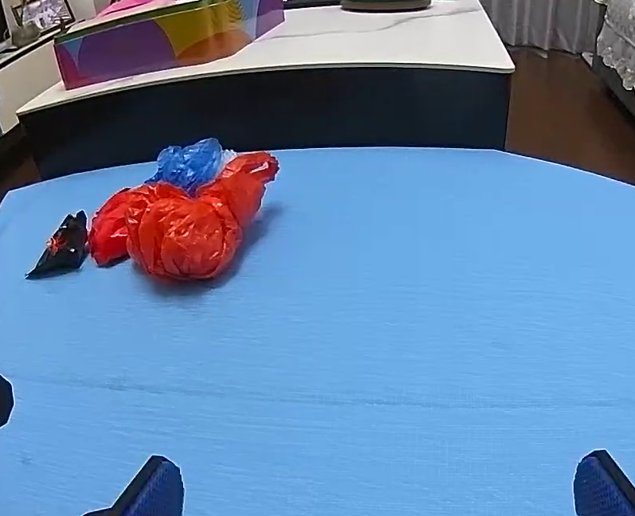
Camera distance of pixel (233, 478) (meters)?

In camera coordinates, pixel (233, 478) has a depth of 0.233 m.

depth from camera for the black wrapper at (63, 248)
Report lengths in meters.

The estimated depth of the black wrapper at (63, 248) from the camera is 0.398 m.

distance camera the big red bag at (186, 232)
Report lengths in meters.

The range from the camera to the big red bag at (186, 232) is 0.332 m.

